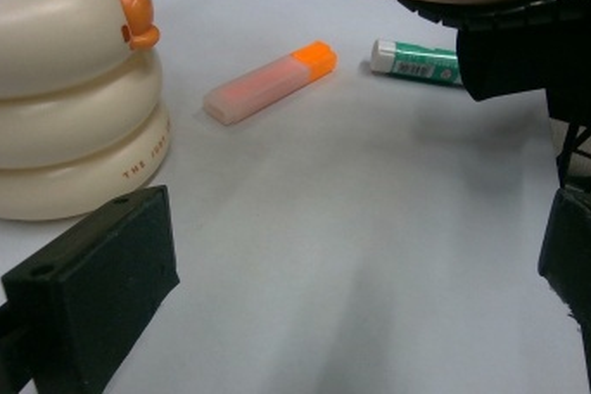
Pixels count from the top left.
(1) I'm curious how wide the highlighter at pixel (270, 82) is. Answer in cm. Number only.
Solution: 2.6
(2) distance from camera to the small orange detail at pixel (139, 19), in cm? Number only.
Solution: 13.9
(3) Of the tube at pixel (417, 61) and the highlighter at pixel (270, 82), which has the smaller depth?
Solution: highlighter
